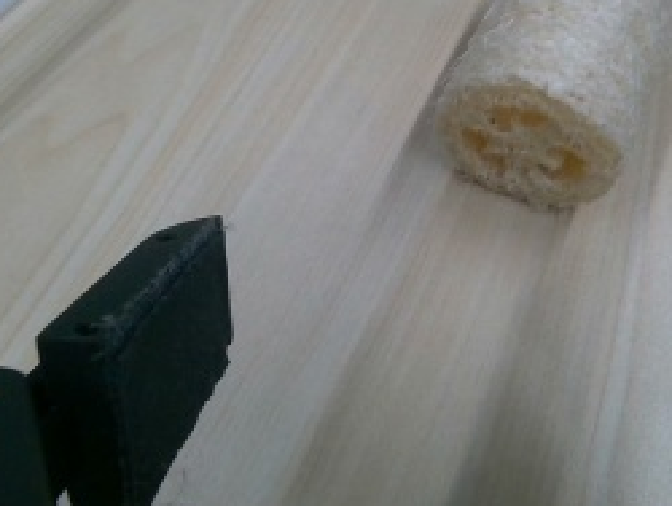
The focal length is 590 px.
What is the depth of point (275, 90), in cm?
18.3
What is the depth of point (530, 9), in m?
0.14
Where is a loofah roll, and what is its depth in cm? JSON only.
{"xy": [544, 92], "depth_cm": 12.3}
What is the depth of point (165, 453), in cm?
7.3
